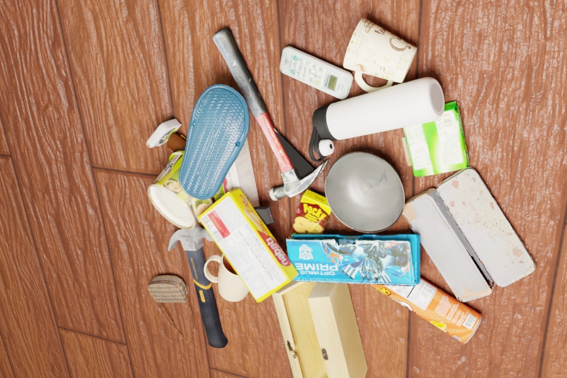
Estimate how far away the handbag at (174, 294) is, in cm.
138.1
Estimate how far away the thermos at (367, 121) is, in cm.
95.0
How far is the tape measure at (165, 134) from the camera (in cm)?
115.8
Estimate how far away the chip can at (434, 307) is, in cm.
107.3
